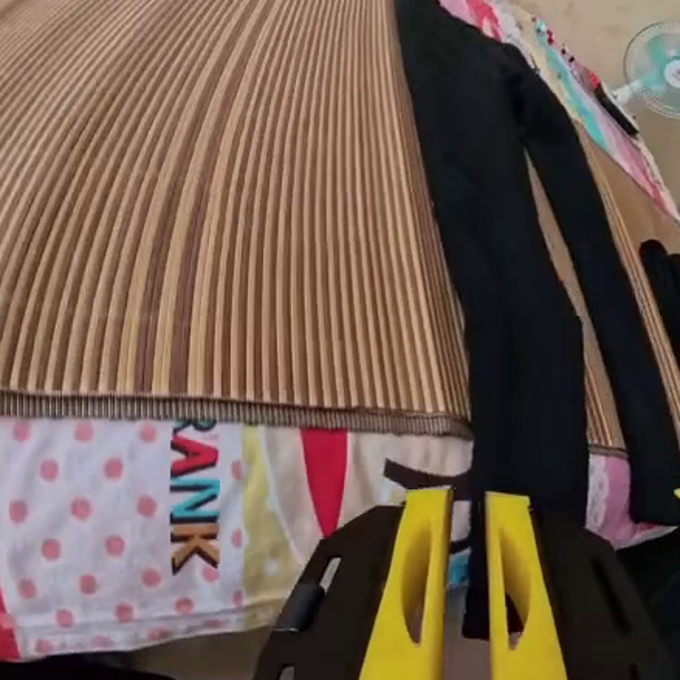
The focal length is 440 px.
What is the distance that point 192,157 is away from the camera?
11.62 inches

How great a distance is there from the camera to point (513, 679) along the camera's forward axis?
0.053 m

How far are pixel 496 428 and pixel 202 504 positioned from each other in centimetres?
18.8

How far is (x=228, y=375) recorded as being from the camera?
0.230 m

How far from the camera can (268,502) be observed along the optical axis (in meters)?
0.214

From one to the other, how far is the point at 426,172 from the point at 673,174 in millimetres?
2167

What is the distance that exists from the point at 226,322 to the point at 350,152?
8.22 inches

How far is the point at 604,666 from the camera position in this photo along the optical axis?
0.163 feet

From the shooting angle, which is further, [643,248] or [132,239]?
[643,248]

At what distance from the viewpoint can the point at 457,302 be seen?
1.134 ft

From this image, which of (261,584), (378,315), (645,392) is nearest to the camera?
(261,584)

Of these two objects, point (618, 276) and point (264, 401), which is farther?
point (618, 276)

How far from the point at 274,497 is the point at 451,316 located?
0.195 meters

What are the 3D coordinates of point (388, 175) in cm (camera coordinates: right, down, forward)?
(3.4, -14.4, 38.4)

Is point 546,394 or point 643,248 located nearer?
point 546,394

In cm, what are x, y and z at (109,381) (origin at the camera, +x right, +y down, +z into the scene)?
(-11.0, 1.2, 20.2)

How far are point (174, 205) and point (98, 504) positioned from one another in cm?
17.3

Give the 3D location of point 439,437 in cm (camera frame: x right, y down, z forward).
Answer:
(6.3, 6.1, 27.2)

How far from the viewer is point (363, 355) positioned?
0.907 feet

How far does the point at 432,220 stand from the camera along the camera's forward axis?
1.262 feet

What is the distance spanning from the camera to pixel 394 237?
346mm

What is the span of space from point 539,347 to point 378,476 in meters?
0.176

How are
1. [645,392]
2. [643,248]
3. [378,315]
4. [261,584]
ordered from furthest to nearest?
[643,248], [645,392], [378,315], [261,584]
